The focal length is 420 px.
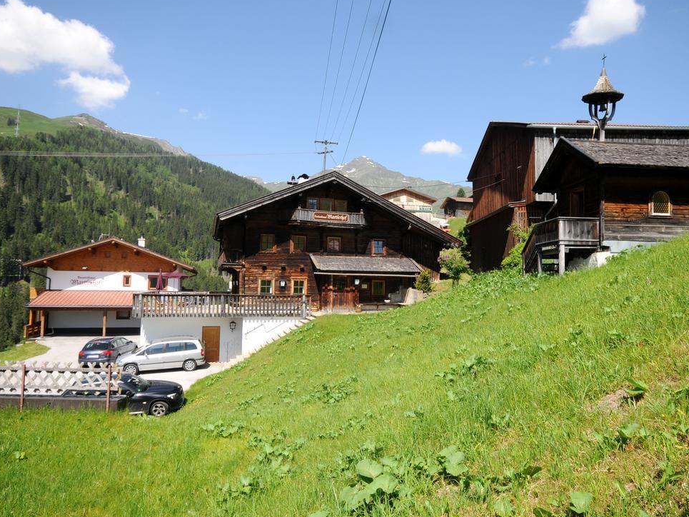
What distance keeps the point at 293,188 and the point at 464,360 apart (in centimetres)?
2288

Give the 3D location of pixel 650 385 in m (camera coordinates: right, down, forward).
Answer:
(3.25, 1.35, 4.50)

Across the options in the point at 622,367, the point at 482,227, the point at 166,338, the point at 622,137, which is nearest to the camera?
the point at 622,367

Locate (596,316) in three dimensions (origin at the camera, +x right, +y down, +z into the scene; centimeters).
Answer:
(441, 102, 738)

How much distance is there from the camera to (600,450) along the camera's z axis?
12.2 ft

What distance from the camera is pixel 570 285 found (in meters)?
12.3

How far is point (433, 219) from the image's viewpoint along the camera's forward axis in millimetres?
68083

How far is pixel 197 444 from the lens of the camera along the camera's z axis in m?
8.51

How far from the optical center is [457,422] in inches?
202

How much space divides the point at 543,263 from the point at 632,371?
18.4m

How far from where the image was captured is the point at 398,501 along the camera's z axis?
154 inches

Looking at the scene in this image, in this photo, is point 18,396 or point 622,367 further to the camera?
point 18,396

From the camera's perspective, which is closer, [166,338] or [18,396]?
[18,396]

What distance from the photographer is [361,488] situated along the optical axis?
4.29 meters

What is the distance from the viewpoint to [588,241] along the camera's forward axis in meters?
17.8

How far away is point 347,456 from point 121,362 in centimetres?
2141

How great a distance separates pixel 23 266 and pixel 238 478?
127 ft

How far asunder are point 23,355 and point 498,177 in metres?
35.8

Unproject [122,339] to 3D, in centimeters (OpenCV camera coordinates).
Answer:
(-1423, 519, 2696)

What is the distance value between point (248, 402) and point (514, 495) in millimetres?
9628

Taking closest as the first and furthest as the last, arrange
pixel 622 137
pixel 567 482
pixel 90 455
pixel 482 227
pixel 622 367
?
pixel 567 482
pixel 622 367
pixel 90 455
pixel 622 137
pixel 482 227

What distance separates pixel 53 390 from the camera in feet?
42.3

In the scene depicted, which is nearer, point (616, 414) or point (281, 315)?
point (616, 414)
